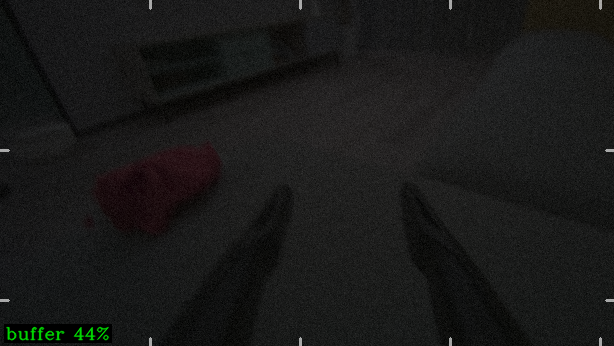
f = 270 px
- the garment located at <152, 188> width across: 3.5 inches
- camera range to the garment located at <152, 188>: 13.3 inches
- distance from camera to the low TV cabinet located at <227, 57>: 78.5 inches
